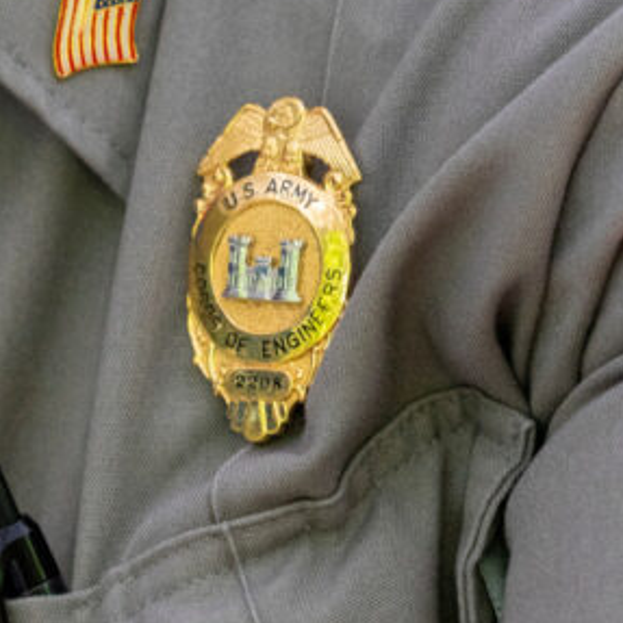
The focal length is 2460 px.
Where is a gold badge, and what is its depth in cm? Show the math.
Position in the image: (270, 259)
Opposite edges: (248, 437), (291, 98)
Apparent size = √((291 − 248)² + (437 − 98)²) = 342 px
Physical size ≈ 6.5 cm
Depth = focal length × physical size / apparent size = 2460 × 6.5 / 342 = 46.8 cm
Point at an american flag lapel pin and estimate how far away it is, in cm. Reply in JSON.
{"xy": [98, 11], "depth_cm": 49.2}
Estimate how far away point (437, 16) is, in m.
0.458
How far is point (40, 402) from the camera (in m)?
0.496
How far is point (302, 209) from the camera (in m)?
0.462
